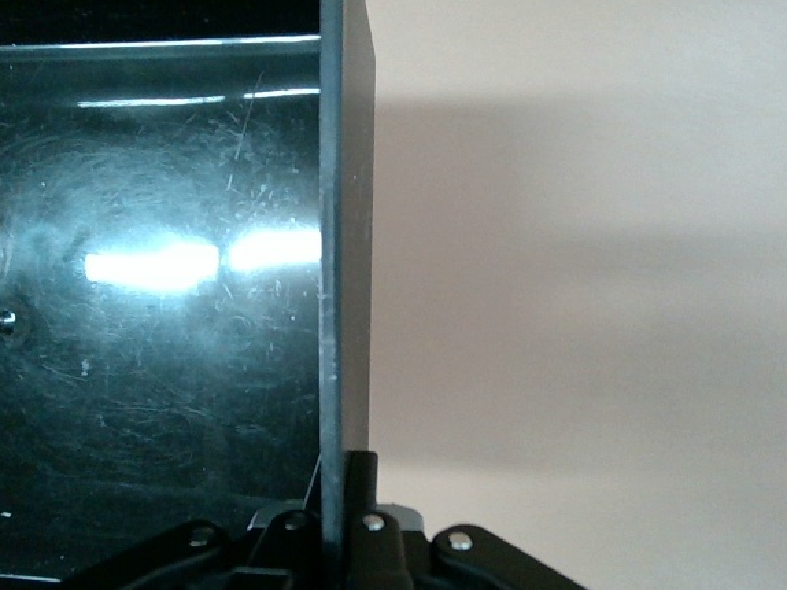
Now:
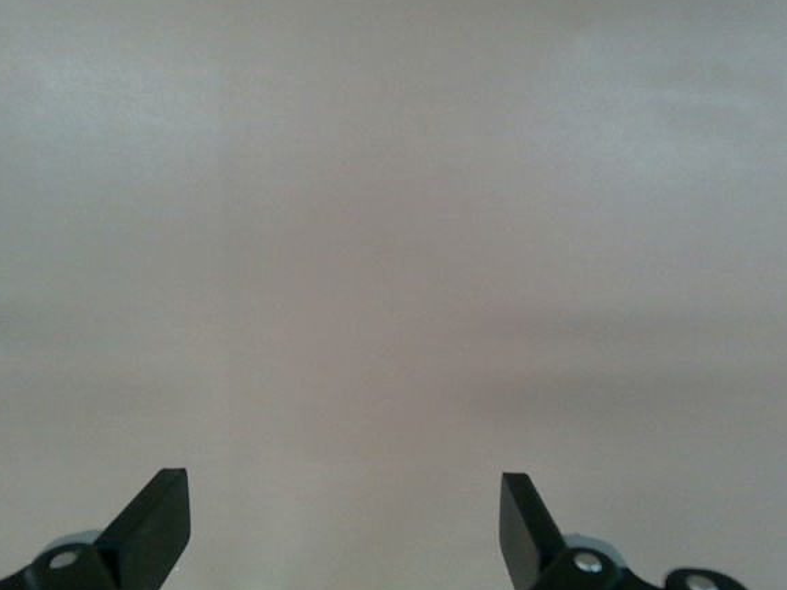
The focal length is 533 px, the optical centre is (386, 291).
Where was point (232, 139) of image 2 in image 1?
[392, 190]
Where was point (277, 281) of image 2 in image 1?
[456, 383]
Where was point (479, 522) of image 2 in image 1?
out of view
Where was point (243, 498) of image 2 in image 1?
out of view
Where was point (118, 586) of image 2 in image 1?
on the gripper
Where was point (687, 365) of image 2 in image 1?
out of view
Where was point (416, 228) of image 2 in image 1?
[663, 306]
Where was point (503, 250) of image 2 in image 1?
out of view
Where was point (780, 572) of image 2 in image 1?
out of view
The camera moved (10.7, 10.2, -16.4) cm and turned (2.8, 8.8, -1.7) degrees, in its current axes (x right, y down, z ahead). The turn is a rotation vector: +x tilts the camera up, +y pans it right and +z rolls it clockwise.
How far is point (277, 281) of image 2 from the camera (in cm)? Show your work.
In image 1: (456, 383)
Lens distortion: small
With the camera's turn undone = (456, 383) rotated by (-2.8, -8.8, 1.7) degrees = (371, 410)
Disparity in y = 410 − 281 = 129 px
Pixels from centre = 410 − 291 = 119 px
Depth = (focal length × move down − pixels from centre × move ahead) / disparity = (533 × 10.2 − 119 × (-16.4)) / 129 = (5436.6 − (-1951.6)) / 129 = 7388.2 / 129 = 57.3 cm
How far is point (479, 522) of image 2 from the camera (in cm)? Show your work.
In image 1: out of view, so can't triangulate
Depth by eye ≈ 63.8 cm
